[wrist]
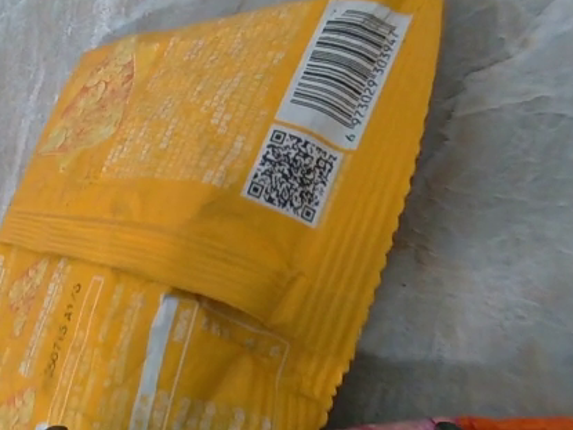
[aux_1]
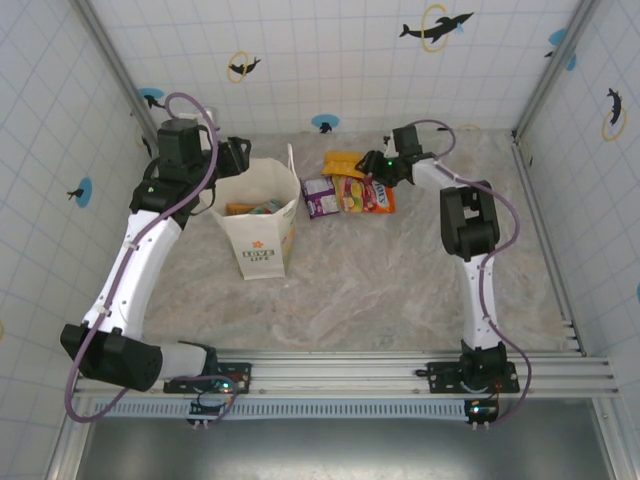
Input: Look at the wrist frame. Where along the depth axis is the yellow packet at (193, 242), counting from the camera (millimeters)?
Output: About 99 millimetres.
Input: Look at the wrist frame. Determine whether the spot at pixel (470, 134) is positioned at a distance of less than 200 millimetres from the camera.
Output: Yes.
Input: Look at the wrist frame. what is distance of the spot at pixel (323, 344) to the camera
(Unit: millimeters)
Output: About 97 millimetres.
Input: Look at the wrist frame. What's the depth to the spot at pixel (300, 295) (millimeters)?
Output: About 98 millimetres.
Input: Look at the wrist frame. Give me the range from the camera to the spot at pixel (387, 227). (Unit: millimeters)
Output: About 98 millimetres.
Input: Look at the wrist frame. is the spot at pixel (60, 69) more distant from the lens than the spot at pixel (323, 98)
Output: Yes.
